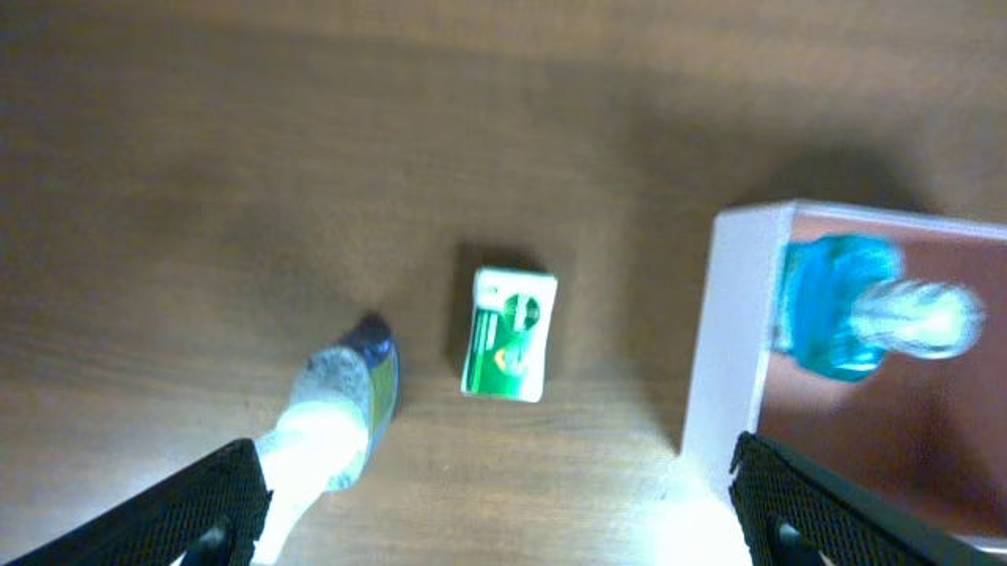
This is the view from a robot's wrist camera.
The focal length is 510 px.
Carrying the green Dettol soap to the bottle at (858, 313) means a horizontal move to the right in the frame.
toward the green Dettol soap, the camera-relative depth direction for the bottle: farther
